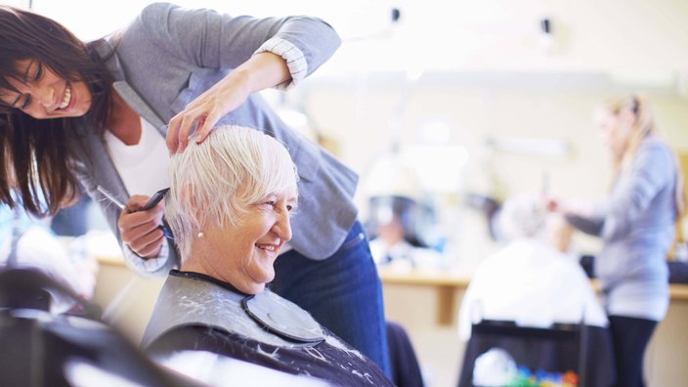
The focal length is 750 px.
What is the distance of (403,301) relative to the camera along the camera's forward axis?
2.78 metres

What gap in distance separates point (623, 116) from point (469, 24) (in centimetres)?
54

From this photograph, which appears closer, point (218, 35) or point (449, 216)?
point (218, 35)

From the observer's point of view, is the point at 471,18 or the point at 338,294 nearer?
the point at 338,294

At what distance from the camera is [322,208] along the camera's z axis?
803 mm

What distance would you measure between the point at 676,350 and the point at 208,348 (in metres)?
1.39

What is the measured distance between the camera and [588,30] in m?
1.53

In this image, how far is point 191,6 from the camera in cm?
77

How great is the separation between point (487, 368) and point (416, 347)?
0.86 m

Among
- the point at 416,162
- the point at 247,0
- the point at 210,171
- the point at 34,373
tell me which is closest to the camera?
the point at 34,373

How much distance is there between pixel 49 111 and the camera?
0.75 m

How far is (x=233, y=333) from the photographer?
657mm

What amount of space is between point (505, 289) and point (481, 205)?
3.45ft

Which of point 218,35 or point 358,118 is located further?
point 358,118

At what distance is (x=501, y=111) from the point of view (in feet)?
9.77

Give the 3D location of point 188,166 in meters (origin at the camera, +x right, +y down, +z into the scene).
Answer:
(-0.14, -0.02, 0.69)

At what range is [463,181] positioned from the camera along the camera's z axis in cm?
323

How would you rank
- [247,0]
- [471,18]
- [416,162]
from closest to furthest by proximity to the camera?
[247,0] < [471,18] < [416,162]

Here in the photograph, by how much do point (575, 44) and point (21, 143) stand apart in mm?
1199

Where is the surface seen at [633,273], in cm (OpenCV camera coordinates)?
(59, 16, 154)

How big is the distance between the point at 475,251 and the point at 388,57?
74.5 inches

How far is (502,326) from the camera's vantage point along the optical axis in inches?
72.9

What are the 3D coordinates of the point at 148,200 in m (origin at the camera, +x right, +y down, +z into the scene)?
(-0.19, 0.01, 0.73)
